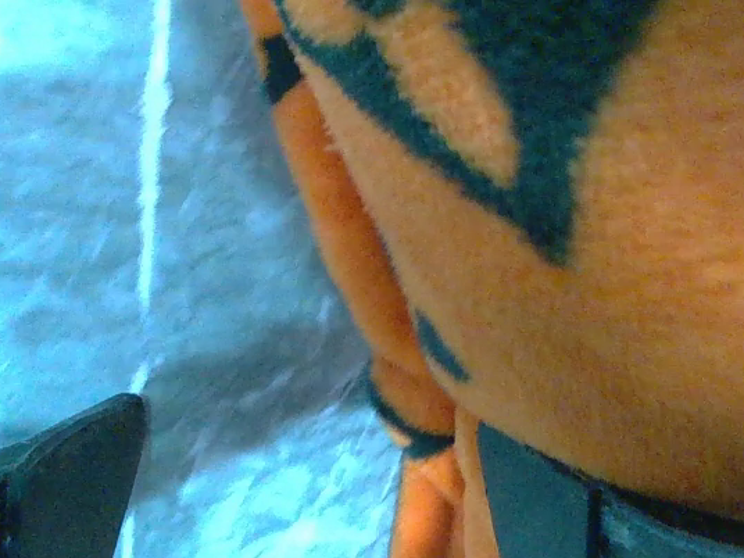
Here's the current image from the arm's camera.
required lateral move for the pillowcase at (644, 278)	right
